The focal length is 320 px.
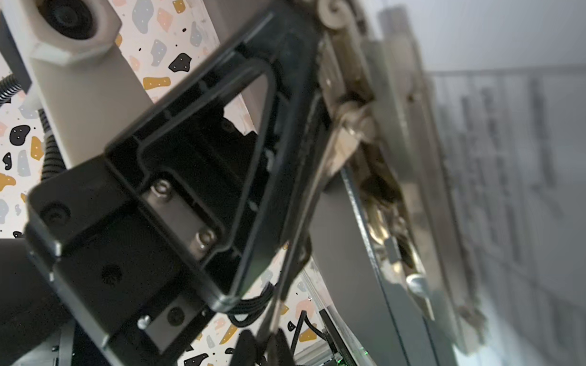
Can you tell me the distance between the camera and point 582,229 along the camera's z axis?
4.4cm

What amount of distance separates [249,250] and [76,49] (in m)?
0.10

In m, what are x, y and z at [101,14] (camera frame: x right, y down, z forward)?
(-0.081, -0.067, 0.124)

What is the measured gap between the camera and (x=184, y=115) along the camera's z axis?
0.09m

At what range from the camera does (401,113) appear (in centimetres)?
6.4

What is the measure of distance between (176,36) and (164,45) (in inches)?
1.06

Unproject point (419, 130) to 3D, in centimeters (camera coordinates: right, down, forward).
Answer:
(2.3, -1.0, 6.3)

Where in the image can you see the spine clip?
[371, 156]

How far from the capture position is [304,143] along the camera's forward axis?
0.08m

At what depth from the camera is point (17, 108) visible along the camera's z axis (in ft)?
1.70

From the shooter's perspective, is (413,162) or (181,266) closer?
(413,162)

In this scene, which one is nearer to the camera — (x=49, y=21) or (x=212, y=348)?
(x=49, y=21)

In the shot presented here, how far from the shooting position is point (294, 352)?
2.611ft

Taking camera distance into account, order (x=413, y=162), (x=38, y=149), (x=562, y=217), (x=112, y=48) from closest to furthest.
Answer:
(x=562, y=217)
(x=413, y=162)
(x=112, y=48)
(x=38, y=149)

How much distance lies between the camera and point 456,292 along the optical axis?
3.03 inches

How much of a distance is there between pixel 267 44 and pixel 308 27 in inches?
0.48

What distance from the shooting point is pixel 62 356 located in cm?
16.4
